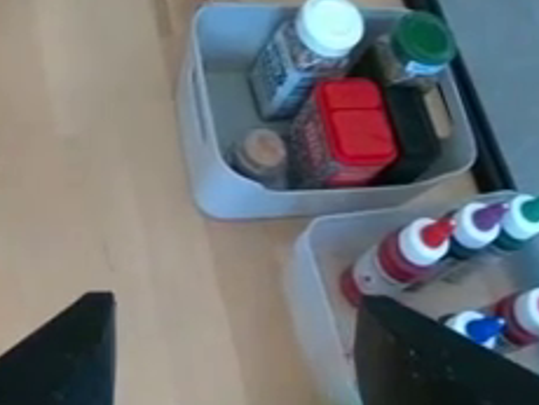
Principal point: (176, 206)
Q: Report x, y, z in centimetres for the bottle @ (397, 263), relative to the camera, with axes x right, y down, z forward.
A: (14.4, 4.1, 49.0)
